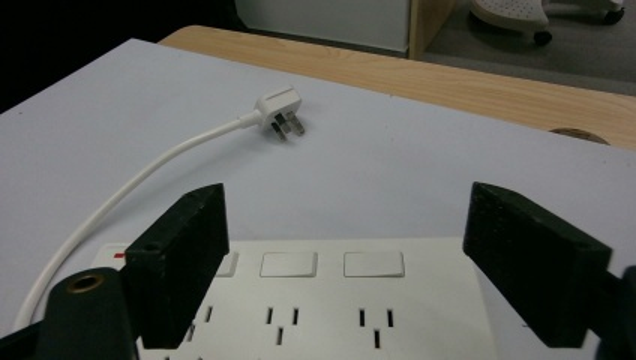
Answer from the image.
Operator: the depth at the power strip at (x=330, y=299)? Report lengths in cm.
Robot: 15.7 centimeters
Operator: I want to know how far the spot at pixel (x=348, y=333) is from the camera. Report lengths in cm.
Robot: 14.5 centimeters
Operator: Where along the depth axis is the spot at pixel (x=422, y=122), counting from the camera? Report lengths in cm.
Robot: 26.6 centimeters
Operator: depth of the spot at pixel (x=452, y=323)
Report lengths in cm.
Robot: 14.2 centimeters
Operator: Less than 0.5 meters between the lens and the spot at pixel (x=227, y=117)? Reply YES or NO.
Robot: YES
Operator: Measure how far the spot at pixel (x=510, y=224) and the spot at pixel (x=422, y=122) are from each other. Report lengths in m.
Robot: 0.194 meters
